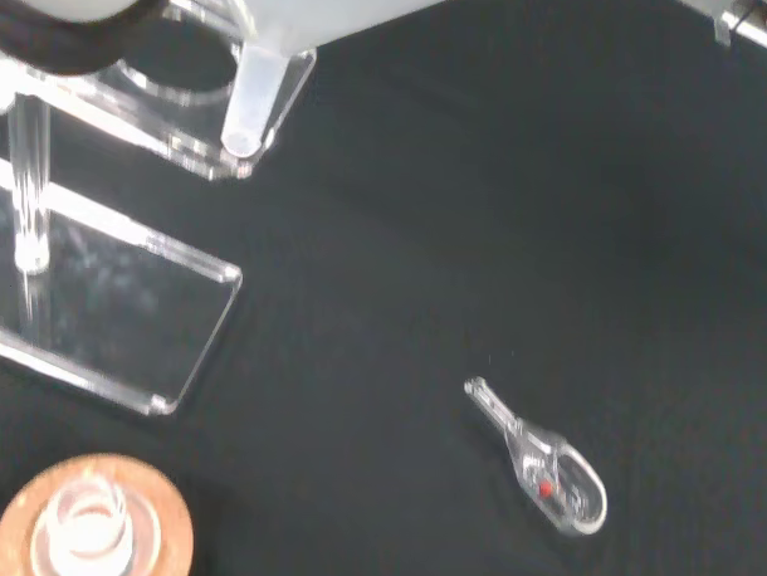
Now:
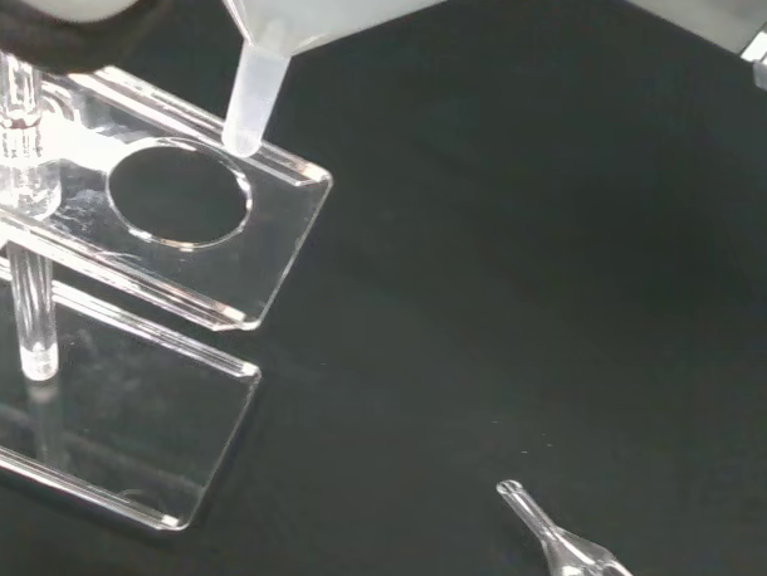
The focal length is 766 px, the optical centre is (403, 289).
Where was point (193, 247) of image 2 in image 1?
[189, 99]
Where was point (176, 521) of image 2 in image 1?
[163, 405]
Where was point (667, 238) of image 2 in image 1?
[628, 178]
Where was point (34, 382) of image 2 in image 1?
[26, 274]
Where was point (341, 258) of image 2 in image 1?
[319, 180]
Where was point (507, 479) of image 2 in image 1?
[473, 377]
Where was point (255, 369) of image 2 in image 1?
[237, 273]
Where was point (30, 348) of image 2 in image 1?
[22, 236]
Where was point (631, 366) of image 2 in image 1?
[592, 289]
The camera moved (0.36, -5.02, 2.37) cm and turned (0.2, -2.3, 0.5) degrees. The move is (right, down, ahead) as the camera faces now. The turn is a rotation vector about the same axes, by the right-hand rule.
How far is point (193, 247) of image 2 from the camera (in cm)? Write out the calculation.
Match in image 1: (189, 99)
Lens distortion: small
Corrected for the turn = (189, 99) rotated by (-0.2, 2.3, -0.5) degrees = (220, 106)
Disparity in y = 106 - 247 = -141 px
Pixels from centre = 106 - 289 = -183 px
Depth = (focal length · move down - pixels from centre · move ahead) / disparity = (766 · (-5.02) - (-183) · 2.37) / (-141) = (-3845.32 - (-433.71)) / (-141) = -3411.61 / (-141) = 24.2 cm
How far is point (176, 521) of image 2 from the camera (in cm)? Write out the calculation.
Match in image 1: (163, 405)
Lens distortion: small
Corrected for the turn = (163, 405) rotated by (-0.2, 2.3, -0.5) degrees = (197, 408)
Disparity in y = 408 - 521 = -113 px
Pixels from centre = 408 - 289 = 119 px
Depth = (focal length · move down - pixels from centre · move ahead) / disparity = (766 · (-5.02) - 119 · 2.37) / (-113) = (-3845.32 - 282.03) / (-113) = -4127.35 / (-113) = 36.5 cm
